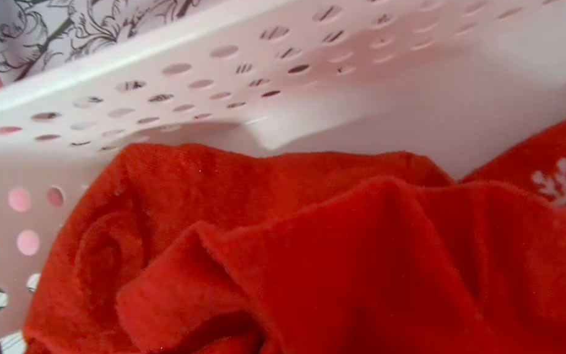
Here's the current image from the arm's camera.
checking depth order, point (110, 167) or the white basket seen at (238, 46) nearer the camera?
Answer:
the white basket seen at (238, 46)
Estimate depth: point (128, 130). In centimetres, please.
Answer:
roughly 16.1 cm
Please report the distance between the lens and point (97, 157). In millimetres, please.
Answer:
roughly 180 mm
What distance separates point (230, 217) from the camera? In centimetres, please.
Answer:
roughly 16.1 cm
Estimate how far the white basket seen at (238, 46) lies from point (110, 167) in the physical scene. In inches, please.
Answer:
roughly 2.7 in
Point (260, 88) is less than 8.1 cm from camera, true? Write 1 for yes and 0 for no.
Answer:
0
